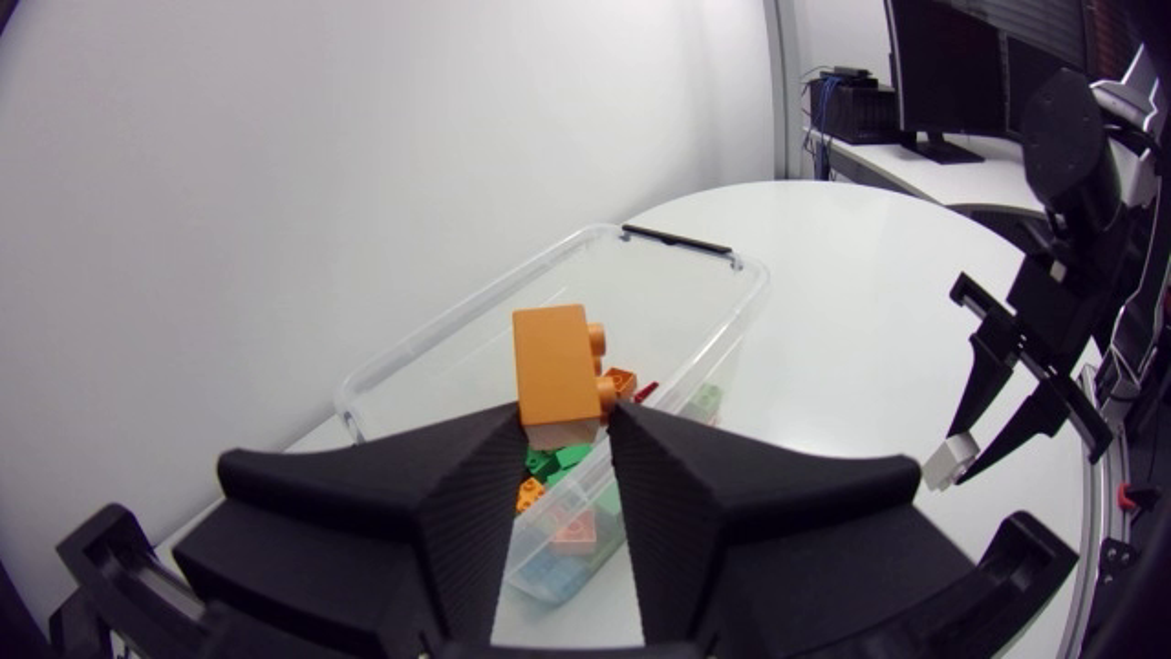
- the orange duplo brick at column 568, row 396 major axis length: 0.034 m
